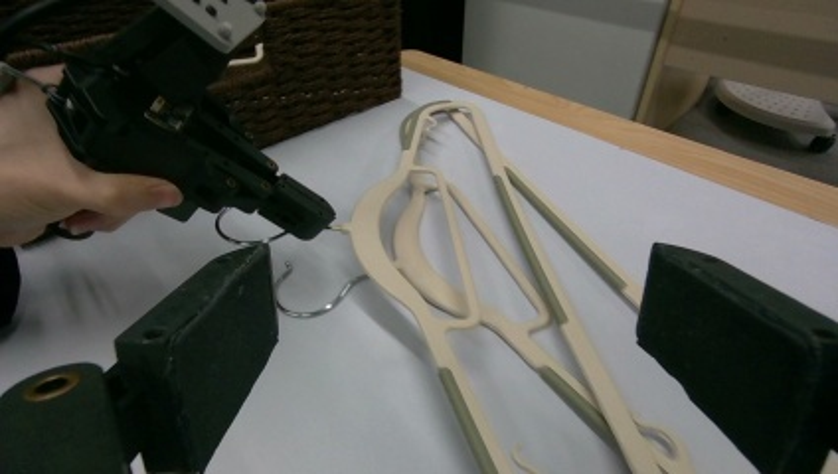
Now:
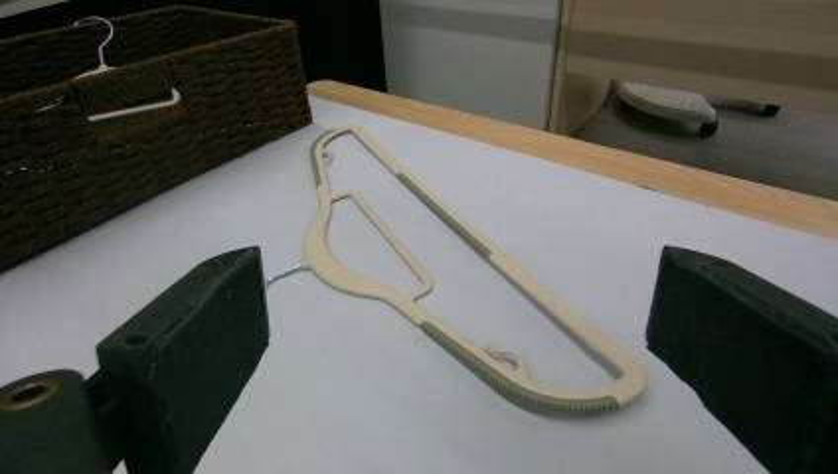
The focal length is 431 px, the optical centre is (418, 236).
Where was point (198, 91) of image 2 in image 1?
[287, 49]
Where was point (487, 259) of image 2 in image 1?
[620, 293]
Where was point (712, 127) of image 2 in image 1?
[827, 142]
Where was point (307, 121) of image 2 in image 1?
[396, 94]
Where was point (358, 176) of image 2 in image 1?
[455, 165]
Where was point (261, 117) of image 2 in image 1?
[349, 85]
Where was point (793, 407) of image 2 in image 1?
on the gripper
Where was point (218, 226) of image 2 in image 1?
hidden
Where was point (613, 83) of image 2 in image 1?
[712, 81]
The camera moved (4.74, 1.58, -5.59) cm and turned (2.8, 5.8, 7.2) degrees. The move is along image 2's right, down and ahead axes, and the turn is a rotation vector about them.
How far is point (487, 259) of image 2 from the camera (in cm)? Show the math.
Match in image 1: (620, 293)
Lens distortion: small
Corrected for the turn = (620, 293) rotated by (-2.8, -5.8, -7.2) degrees = (577, 289)
Shift in x = 577 - 487 = 90 px
Pixels from centre = 577 - 418 = 159 px
Depth = (focal length * move right - pixels from centre * move ahead) / shift = (431 * 4.74 - 159 * (-5.59)) / 90 = (2042.94 - (-888.81)) / 90 = 2931.75 / 90 = 32.6 cm
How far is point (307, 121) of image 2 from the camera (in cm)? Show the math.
Match in image 1: (396, 94)
Lens distortion: small
Corrected for the turn = (396, 94) rotated by (-2.8, -5.8, -7.2) degrees = (336, 122)
Shift in x = 336 - 307 = 29 px
Pixels from centre = 336 - 418 = -82 px
Depth = (focal length * move right - pixels from centre * move ahead) / shift = (431 * 4.74 - (-82) * (-5.59)) / 29 = (2042.94 - 458.38) / 29 = 1584.56 / 29 = 54.6 cm
